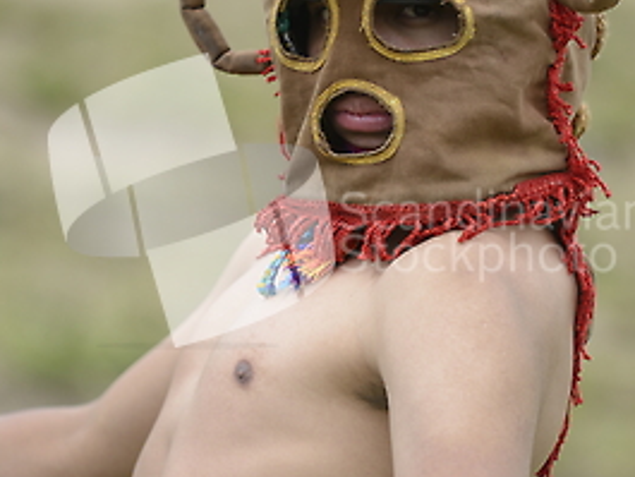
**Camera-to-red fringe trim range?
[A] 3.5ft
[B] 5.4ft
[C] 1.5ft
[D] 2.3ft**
B

